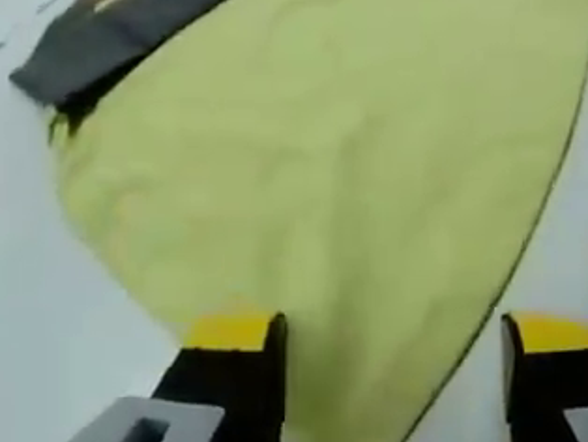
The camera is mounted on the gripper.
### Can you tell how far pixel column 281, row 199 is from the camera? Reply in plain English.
From the viewpoint of this photo, pixel column 281, row 199 is 0.159 metres away.

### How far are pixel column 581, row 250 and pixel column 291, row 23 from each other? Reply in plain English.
From pixel column 581, row 250 to pixel column 291, row 23 it is 0.200 metres.

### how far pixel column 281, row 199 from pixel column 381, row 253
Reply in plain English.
The actual distance between pixel column 281, row 199 and pixel column 381, row 253 is close to 0.046 metres.

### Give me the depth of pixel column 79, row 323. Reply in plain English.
Pixel column 79, row 323 appears at a camera distance of 0.152 metres.

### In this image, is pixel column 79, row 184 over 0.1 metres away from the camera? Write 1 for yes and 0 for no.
1

